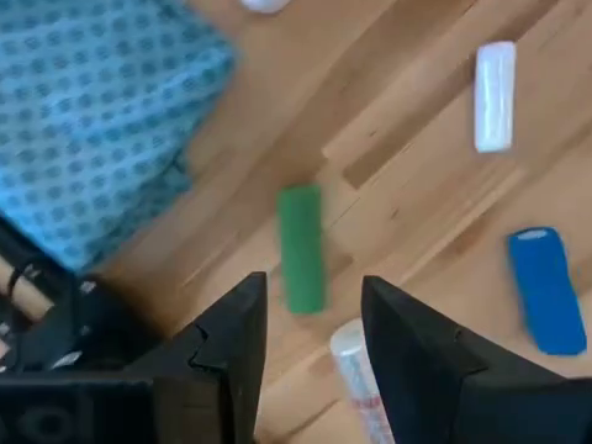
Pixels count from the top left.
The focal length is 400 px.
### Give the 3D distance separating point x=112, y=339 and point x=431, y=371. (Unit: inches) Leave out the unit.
11.7

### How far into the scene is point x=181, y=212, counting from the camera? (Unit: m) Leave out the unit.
0.327

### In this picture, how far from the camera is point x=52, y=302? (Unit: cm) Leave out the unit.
31.4

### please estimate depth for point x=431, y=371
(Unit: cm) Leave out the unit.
6.9

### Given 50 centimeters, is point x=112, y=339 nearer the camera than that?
Yes.

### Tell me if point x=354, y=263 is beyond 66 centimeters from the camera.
No.

